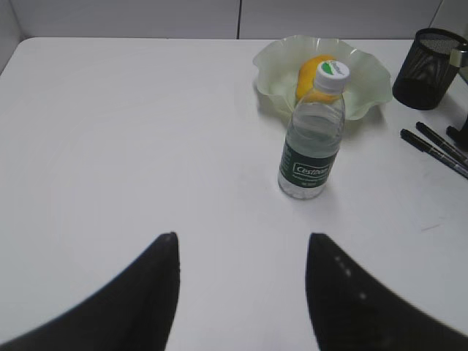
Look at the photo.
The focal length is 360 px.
**Question:** How wide do my fingers need to spread to hold the bottle? In cm, please. Number only.
**Answer:** 5.5

**Question:** What is the Euclidean distance between the black pen near x=406, y=135 and the bottle near x=314, y=133? In cm, please. Number only.
**Answer:** 23.3

**Question:** Along the viewing direction, how far away is the bottle? In cm, please. Number only.
**Answer:** 36.7

